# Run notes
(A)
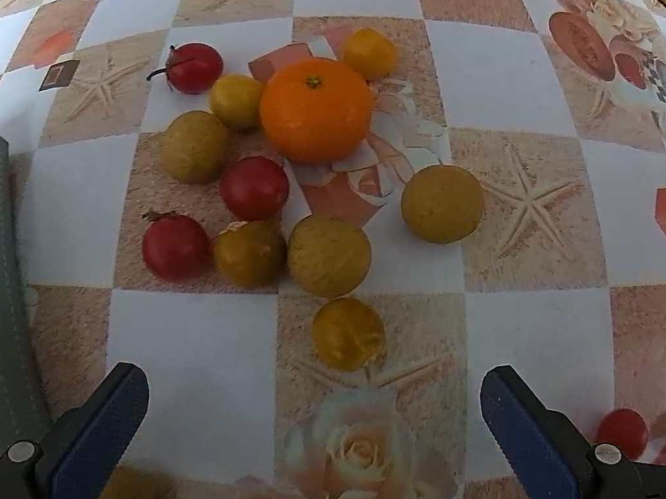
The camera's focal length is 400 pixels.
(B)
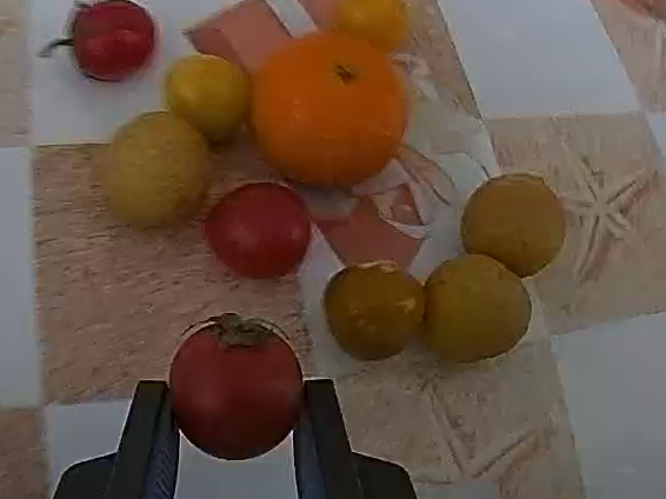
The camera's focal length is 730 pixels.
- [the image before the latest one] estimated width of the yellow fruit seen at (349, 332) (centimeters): 2.1
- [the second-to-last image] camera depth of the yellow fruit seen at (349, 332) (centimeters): 11.1
